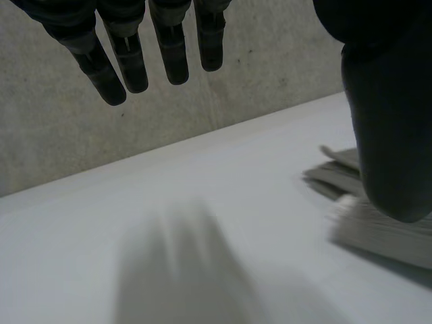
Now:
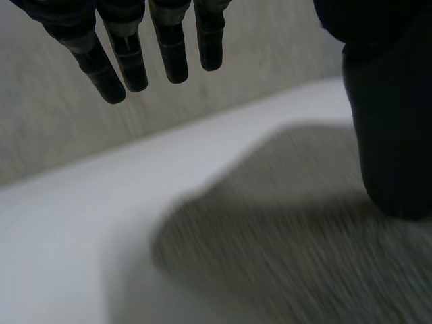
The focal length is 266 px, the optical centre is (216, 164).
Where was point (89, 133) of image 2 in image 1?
[177, 119]
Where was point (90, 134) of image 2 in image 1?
[177, 120]
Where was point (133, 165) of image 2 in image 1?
[223, 148]
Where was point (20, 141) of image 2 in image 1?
[121, 124]
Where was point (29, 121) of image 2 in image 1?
[129, 106]
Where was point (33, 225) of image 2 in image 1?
[145, 193]
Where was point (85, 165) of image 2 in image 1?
[173, 148]
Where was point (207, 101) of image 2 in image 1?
[286, 92]
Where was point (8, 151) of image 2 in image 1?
[111, 132]
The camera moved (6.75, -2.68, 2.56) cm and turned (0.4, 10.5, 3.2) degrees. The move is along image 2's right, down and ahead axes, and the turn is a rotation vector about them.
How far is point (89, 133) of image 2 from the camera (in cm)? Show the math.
In image 1: (177, 119)
Lens distortion: small
Corrected for the turn = (177, 119) rotated by (-0.4, -10.5, -3.2) degrees = (123, 123)
Parallax in x = 123 - 89 = 34 px
Pixels from centre = 123 - 216 = -93 px
Depth = (focal length * move right - pixels from centre * move ahead) / parallax = (266 * 6.75 - (-93) * 2.56) / 34 = (1795.5 - (-238.08)) / 34 = 2033.58 / 34 = 59.8 cm
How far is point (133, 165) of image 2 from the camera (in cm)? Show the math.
In image 1: (223, 148)
Lens distortion: small
Corrected for the turn = (223, 148) rotated by (-0.4, -10.5, -3.2) degrees = (173, 151)
Parallax in x = 173 - 133 = 40 px
Pixels from centre = 173 - 216 = -43 px
Depth = (focal length * move right - pixels from centre * move ahead) / parallax = (266 * 6.75 - (-43) * 2.56) / 40 = (1795.5 - (-110.08)) / 40 = 1905.58 / 40 = 47.6 cm
